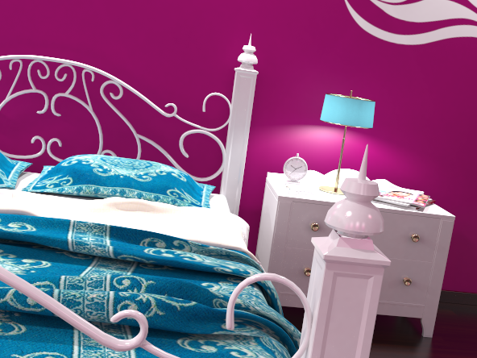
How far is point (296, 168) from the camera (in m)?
3.07
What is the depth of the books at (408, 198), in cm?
308.7
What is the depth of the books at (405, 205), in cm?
309.6
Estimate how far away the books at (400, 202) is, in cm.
308.7
